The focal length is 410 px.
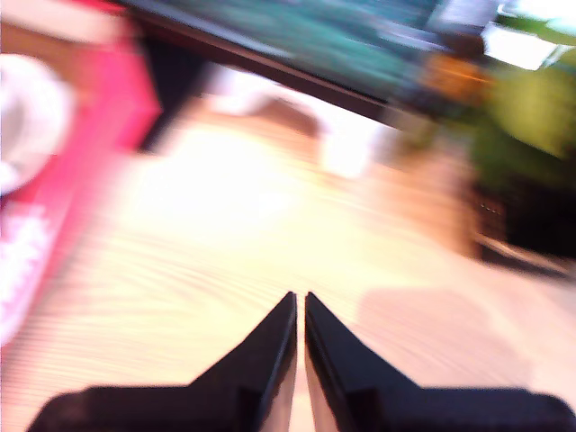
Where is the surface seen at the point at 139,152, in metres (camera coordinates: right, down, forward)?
(-0.144, -0.060, 0.385)

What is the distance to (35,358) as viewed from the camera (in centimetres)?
29.9

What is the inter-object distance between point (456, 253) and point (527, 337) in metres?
0.09

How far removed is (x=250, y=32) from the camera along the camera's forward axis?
0.903 ft

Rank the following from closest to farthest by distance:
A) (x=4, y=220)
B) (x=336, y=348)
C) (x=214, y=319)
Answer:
1. (x=336, y=348)
2. (x=4, y=220)
3. (x=214, y=319)

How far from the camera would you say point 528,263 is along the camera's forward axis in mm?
377

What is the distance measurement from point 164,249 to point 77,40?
0.17 meters

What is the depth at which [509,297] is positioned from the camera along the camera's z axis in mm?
374

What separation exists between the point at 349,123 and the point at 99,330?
10.76 inches

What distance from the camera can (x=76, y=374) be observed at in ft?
0.98

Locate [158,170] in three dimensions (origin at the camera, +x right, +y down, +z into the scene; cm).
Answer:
(-12.5, -4.2, 38.0)

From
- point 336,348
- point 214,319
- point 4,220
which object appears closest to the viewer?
point 336,348

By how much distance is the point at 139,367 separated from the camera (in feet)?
1.00

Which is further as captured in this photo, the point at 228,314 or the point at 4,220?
the point at 228,314

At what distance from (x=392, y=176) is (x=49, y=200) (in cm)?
30.0

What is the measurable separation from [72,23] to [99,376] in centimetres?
25.7

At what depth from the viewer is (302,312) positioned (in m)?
0.32

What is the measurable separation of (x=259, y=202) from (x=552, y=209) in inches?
10.85

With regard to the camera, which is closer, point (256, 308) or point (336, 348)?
point (336, 348)

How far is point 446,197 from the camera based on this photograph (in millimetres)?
413

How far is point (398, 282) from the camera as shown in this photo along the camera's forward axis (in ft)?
1.20

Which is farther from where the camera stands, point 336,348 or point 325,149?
point 325,149

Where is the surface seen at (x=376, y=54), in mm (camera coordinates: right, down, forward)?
(53, -103, 260)
